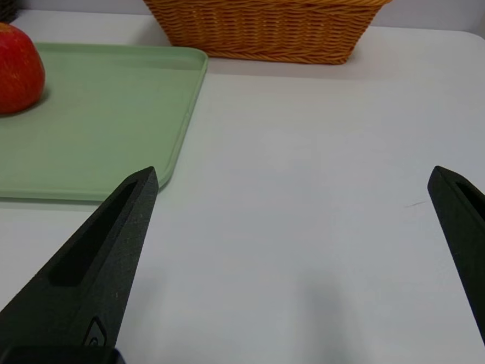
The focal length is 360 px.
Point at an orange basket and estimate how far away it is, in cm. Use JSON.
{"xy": [303, 28], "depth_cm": 40.6}
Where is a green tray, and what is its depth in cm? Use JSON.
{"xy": [57, 151], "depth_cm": 29.8}
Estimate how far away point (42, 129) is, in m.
0.32
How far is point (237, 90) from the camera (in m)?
0.39
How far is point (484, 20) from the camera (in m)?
0.57
